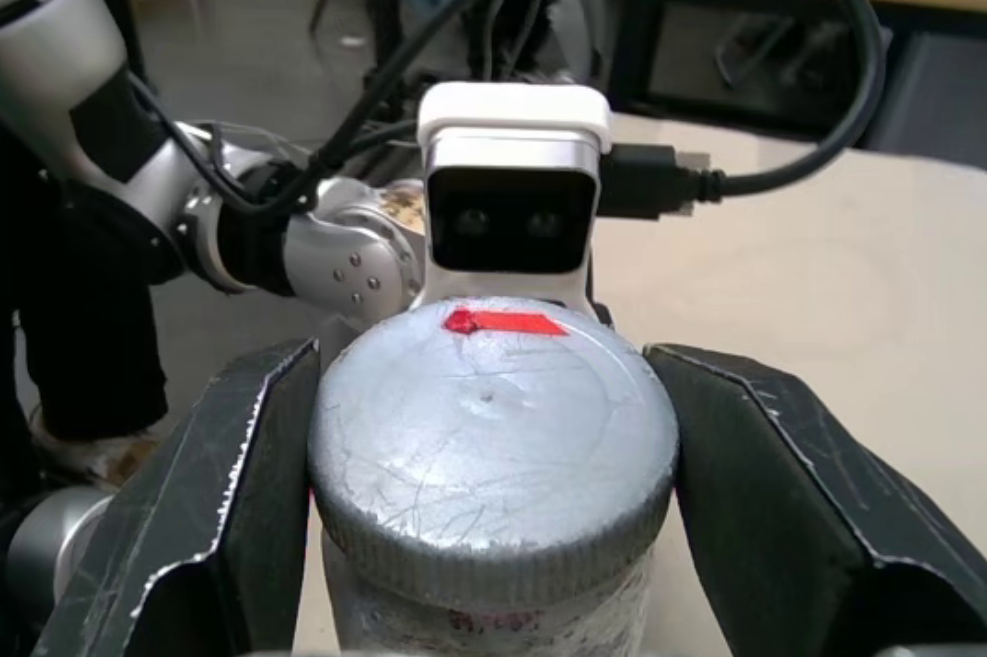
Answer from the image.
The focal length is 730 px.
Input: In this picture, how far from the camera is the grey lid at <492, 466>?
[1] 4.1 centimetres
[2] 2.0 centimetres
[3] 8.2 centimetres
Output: [3]
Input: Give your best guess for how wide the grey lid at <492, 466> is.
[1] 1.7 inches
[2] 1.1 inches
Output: [1]
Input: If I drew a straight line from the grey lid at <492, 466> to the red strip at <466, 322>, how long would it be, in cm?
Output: 2.6 centimetres.
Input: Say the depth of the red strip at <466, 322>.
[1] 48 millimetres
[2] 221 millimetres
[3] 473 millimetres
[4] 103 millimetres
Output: [4]
